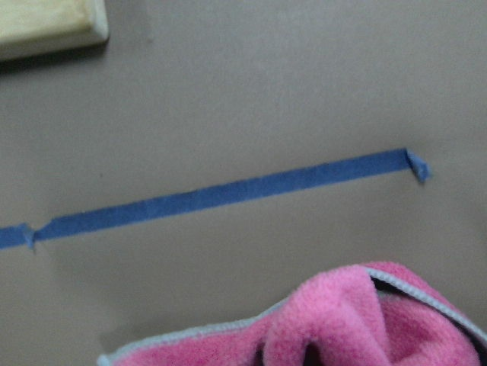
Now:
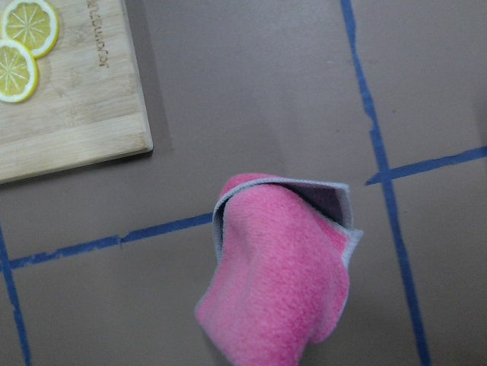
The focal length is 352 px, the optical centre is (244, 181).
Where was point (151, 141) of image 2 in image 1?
[104, 16]
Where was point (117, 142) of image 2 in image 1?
[24, 10]
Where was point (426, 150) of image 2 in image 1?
out of view
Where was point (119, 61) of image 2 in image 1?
out of view
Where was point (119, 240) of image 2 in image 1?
[30, 235]
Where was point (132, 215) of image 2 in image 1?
[58, 182]
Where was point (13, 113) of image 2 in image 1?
out of view
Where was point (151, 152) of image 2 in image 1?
[105, 44]
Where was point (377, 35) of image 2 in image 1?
out of view
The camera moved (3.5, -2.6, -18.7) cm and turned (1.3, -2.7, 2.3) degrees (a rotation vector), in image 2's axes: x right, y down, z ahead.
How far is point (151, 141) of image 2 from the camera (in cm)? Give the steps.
Match in image 1: (104, 16)
Lens distortion: small
Without the rotation = (104, 16) rotated by (-1.3, 2.7, -2.3) degrees = (118, 34)
Shift in y = 34 - 141 = -107 px
Pixels from centre = 34 - 181 = -147 px
Depth = (focal length * move down - pixels from centre * move ahead) / shift = (352 * (-2.6) - (-147) * (-18.7)) / (-107) = (-915.2 - 2748.9) / (-107) = -3664.1 / (-107) = 34.2 cm
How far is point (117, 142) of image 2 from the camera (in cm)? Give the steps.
Match in image 1: (24, 10)
Lens distortion: small
Without the rotation = (24, 10) rotated by (-1.3, 2.7, -2.3) degrees = (42, 33)
Shift in y = 33 - 142 = -109 px
Pixels from centre = 33 - 181 = -148 px
Depth = (focal length * move down - pixels from centre * move ahead) / shift = (352 * (-2.6) - (-148) * (-18.7)) / (-109) = (-915.2 - 2767.6) / (-109) = -3682.8 / (-109) = 33.8 cm
